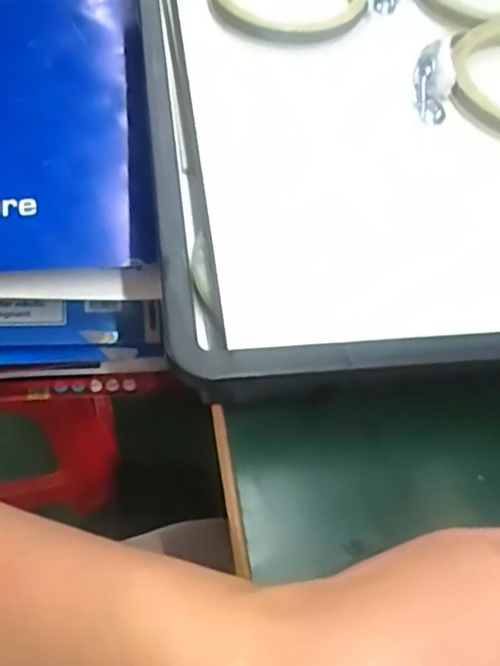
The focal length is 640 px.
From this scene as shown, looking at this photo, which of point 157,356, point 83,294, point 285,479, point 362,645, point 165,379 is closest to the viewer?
point 362,645

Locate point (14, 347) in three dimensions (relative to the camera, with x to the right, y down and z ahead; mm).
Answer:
(-189, 11, 500)

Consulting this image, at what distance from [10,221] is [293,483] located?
0.28 m

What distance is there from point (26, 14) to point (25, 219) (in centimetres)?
22.7

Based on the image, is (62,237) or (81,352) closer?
(62,237)

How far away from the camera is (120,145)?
515 mm

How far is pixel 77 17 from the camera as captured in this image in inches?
23.03

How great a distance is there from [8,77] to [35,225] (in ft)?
0.49

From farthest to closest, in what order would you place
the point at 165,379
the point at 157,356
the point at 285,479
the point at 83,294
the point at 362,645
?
1. the point at 165,379
2. the point at 157,356
3. the point at 83,294
4. the point at 285,479
5. the point at 362,645

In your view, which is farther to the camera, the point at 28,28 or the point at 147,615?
the point at 28,28

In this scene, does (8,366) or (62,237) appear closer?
(62,237)

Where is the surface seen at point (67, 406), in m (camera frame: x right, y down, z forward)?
(-0.262, 0.104, 0.902)

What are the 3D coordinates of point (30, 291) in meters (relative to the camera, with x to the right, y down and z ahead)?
(-0.162, -0.031, 0.461)

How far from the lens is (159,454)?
1088 millimetres

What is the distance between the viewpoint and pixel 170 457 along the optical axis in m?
1.09

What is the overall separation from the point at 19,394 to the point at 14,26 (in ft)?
1.09

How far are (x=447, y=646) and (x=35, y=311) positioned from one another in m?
0.40

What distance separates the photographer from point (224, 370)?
309 millimetres

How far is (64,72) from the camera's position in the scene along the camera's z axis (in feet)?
1.76

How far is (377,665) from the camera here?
202mm

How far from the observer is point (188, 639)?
0.21 metres

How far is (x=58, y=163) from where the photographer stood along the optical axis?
493 millimetres

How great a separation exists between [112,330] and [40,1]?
32.0 cm
